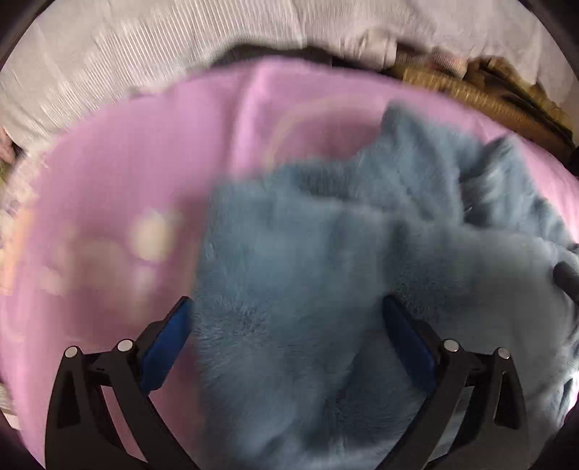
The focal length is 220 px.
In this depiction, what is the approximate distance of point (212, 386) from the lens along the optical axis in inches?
2.75

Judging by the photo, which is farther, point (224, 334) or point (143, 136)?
point (143, 136)

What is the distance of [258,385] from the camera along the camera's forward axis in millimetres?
72

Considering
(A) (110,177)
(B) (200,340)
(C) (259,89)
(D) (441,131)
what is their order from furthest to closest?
(C) (259,89), (A) (110,177), (D) (441,131), (B) (200,340)

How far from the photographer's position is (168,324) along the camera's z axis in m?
0.079

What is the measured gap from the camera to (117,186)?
13.5cm

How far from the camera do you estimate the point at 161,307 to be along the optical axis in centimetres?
10.2

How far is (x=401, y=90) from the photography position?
6.25 inches

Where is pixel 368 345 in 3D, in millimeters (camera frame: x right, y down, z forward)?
(37, 49, 88)

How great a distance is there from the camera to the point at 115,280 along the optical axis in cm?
10.5

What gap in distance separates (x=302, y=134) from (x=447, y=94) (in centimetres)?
32.6

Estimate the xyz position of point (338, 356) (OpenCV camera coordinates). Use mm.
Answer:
(22, 52, 85)

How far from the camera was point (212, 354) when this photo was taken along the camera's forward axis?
0.075 m

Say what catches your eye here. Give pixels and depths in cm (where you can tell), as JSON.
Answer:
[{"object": "pink blanket", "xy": [126, 173], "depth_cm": 14.0}, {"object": "white ribbed cover", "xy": [108, 54]}, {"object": "fluffy blue garment", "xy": [325, 253]}]

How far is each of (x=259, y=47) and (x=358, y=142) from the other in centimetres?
29.4

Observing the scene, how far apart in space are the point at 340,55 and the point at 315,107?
24.3 centimetres

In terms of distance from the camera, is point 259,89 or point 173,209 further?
point 259,89

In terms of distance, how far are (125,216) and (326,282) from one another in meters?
0.136
